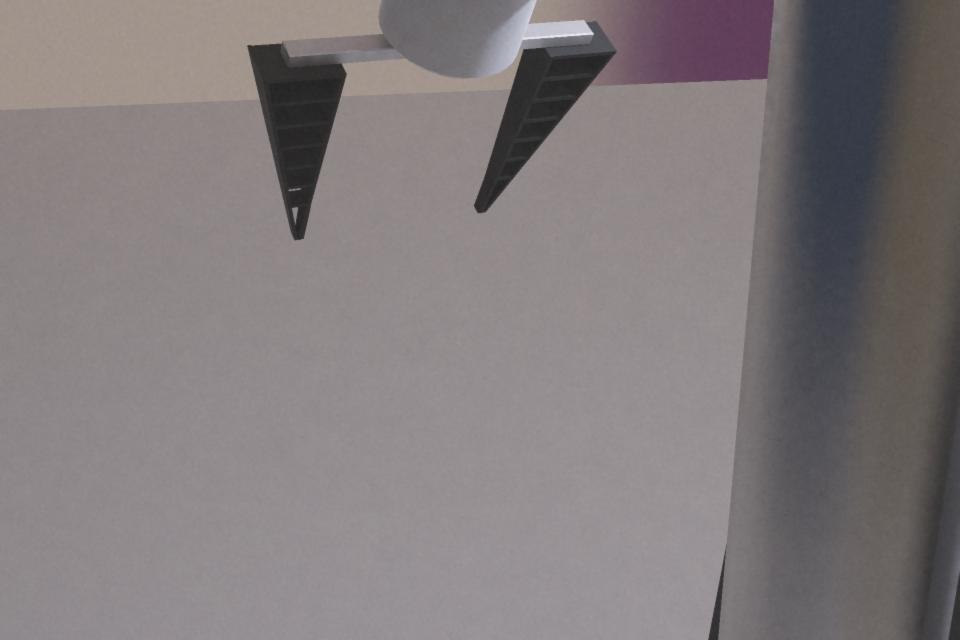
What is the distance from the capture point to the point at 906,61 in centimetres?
20.0

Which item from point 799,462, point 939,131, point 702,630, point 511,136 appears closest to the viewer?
point 939,131

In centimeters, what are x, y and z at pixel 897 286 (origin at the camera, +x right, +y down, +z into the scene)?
(7.5, -0.6, 21.3)

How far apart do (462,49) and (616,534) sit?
2044mm

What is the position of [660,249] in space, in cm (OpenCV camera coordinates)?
(55.5, -21.7, 365.6)

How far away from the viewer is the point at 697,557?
7.657ft

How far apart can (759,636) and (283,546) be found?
6.958 ft

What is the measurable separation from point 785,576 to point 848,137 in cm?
9.0

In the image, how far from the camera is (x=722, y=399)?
2.877 m

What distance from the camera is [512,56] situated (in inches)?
17.68

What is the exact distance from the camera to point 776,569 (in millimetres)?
242

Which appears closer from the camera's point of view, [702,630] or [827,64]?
[827,64]

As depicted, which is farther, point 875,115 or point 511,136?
point 511,136

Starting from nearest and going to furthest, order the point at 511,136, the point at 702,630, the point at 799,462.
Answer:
the point at 799,462, the point at 511,136, the point at 702,630

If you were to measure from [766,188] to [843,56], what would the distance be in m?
0.032

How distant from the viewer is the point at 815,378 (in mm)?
225

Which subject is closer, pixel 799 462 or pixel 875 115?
pixel 875 115

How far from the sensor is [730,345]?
3126mm

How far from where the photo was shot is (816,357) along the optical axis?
224mm

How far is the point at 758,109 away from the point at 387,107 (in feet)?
5.145

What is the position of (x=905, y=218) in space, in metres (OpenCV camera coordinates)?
(0.075, -0.018, 0.209)

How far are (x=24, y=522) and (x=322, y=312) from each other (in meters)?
1.054

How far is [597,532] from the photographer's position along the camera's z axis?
238.6 cm
